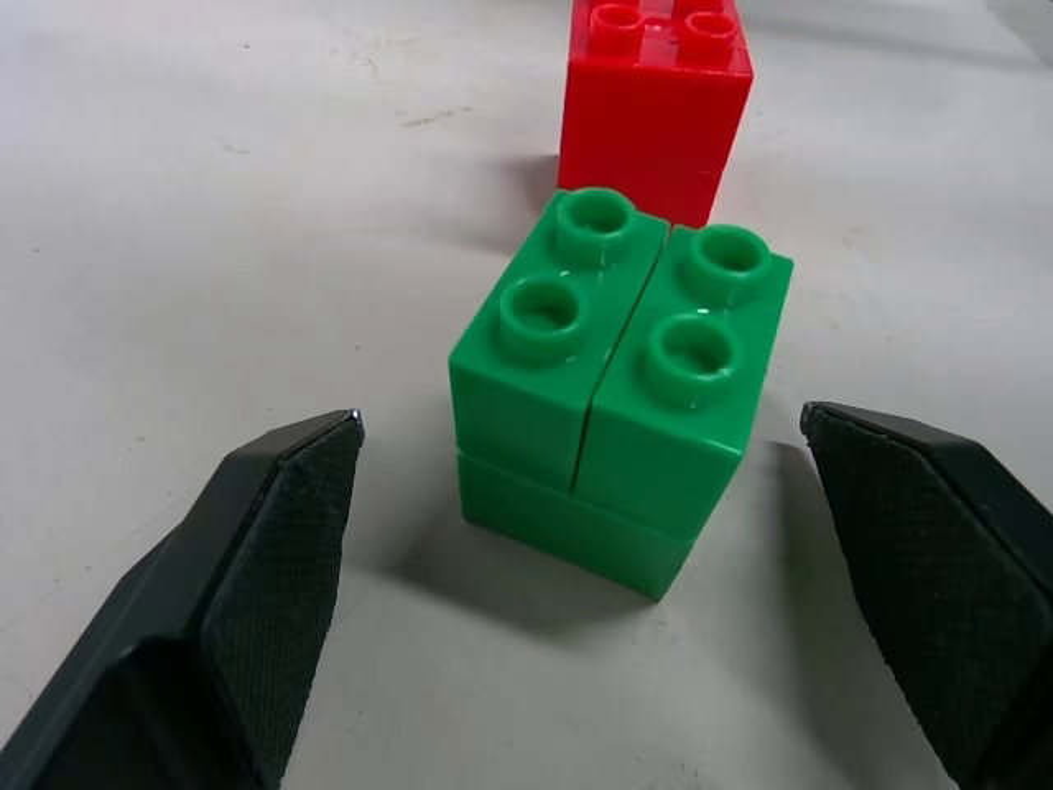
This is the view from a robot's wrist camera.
Q: Width across the green cube at (528,362), please. Report lengths in cm.
A: A grasp on the green cube at (528,362) requires a jaw opening of about 1.5cm.
Q: What's the biggest dimension of the green cube at (528,362) (cm)?
A: From one end to the other, the green cube at (528,362) is roughly 3.7cm.
